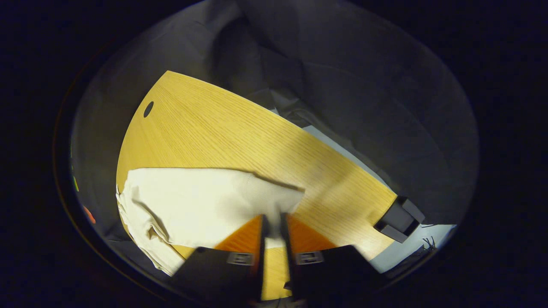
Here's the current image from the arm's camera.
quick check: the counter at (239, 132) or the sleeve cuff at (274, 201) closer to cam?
The sleeve cuff is nearer.

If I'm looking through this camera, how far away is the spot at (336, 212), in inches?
It's 5.4 inches away.

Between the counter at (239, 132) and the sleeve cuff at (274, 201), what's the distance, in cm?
Somewhere around 10.6 centimetres.

